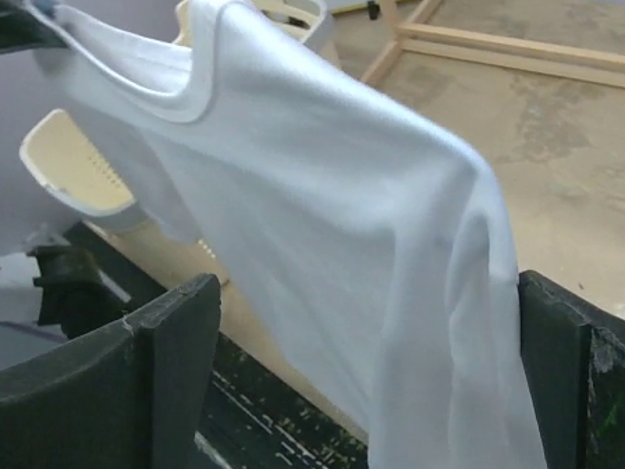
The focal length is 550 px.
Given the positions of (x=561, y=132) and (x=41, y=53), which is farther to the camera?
(x=561, y=132)

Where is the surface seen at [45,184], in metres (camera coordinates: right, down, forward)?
(-0.295, -0.056, 0.635)

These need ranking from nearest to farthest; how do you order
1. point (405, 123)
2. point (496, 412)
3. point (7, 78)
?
point (405, 123) < point (496, 412) < point (7, 78)

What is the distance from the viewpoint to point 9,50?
1.201 ft

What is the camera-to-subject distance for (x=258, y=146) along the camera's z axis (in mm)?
201

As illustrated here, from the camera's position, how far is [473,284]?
0.146 metres

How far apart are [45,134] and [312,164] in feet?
2.082

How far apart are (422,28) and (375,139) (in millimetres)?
719

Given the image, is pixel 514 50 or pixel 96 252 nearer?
pixel 514 50

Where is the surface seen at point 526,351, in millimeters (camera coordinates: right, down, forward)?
(54, 29, 133)

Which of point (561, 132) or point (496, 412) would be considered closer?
point (496, 412)

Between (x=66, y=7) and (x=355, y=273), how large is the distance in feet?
0.840

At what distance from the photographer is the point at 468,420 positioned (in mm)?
178

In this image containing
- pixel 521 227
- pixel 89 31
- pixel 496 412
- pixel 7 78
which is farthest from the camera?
pixel 7 78

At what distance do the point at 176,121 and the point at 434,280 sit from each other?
138 mm

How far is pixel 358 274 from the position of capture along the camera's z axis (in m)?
0.197

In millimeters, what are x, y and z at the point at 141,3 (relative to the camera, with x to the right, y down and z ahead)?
(-268, -364, 880)

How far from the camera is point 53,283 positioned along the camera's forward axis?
0.606m

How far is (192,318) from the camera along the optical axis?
12.9 cm

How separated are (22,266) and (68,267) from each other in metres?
0.044

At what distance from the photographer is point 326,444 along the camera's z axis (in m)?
0.556

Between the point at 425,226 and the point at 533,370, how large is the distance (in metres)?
0.048

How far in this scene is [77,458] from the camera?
0.081m
